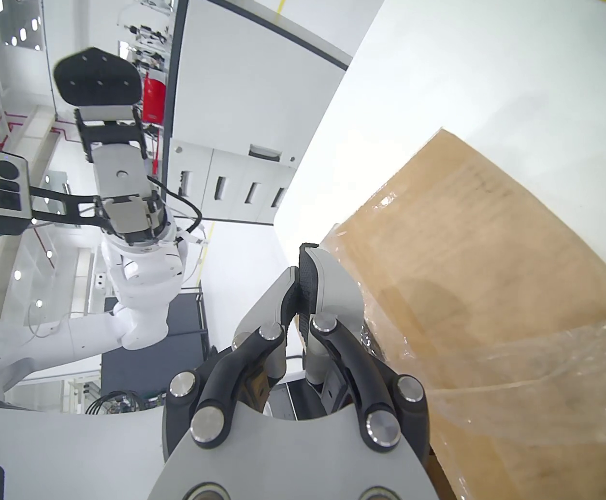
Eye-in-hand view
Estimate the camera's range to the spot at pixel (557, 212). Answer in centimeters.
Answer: 21.6 cm.
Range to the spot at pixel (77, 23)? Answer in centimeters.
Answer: 327.4 cm.
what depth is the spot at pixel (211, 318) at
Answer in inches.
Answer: 87.1 in.
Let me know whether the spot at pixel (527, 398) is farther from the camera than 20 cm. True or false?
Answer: False.
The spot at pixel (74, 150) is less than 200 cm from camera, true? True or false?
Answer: False.
